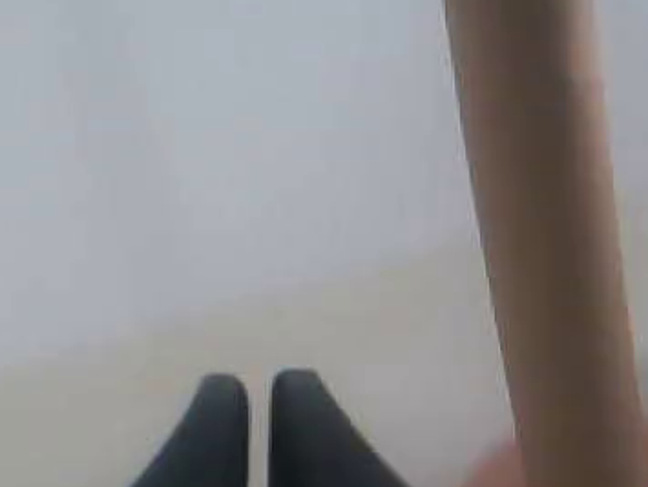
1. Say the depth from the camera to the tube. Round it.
29 centimetres
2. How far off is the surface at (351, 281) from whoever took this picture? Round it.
70 centimetres
